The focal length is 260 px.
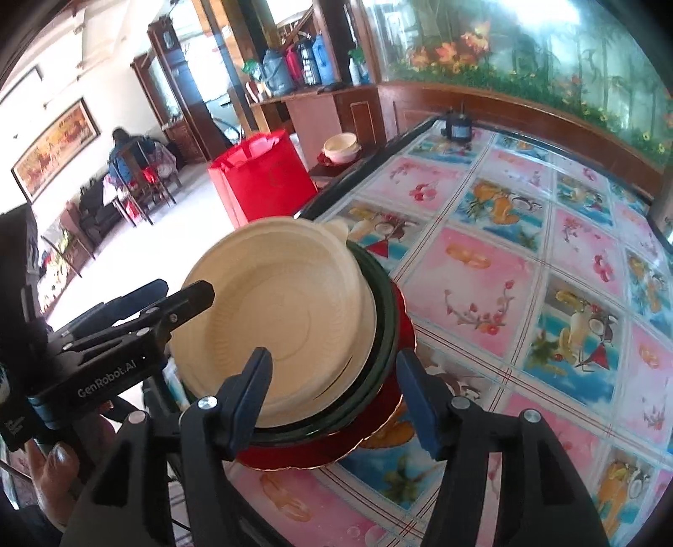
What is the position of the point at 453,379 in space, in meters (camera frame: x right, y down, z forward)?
(0.099, 0.079, 0.189)

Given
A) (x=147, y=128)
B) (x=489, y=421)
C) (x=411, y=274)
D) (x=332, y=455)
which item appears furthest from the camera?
(x=147, y=128)

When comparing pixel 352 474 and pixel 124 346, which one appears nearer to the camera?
pixel 124 346

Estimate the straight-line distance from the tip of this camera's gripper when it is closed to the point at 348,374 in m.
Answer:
0.02

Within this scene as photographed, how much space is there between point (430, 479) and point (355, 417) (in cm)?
9.3

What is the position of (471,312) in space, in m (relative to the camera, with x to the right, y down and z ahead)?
(0.130, 0.026, 0.221)

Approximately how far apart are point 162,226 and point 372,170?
2609mm

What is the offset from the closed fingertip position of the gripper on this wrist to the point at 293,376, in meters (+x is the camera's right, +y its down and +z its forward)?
(-0.029, 0.025, 0.037)

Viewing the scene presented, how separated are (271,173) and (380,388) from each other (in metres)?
0.58

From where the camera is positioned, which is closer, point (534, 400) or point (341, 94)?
point (534, 400)

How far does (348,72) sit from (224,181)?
1.14 meters

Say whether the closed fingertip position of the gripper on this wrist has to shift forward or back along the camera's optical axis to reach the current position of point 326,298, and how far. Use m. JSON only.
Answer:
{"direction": "forward", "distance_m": 0.056}

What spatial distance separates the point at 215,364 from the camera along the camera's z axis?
17.1 cm

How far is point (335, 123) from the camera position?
1271 mm

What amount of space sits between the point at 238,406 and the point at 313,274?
13.0cm

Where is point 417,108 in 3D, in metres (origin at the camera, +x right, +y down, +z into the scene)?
(0.424, -0.906, 1.059)

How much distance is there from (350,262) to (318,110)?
1479 mm

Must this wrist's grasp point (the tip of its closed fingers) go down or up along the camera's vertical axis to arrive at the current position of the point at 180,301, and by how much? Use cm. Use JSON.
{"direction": "up", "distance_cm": 2.7}

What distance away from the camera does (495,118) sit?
830mm

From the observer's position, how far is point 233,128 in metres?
3.22

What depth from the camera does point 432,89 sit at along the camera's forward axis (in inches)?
36.24

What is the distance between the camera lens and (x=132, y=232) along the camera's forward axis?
8.059 ft

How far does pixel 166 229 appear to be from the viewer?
2.14 metres

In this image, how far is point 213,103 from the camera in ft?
9.73

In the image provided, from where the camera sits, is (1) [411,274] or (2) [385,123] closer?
(1) [411,274]

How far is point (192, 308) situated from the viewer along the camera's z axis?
13.4 cm

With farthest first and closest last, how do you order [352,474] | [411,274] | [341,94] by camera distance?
[341,94]
[411,274]
[352,474]
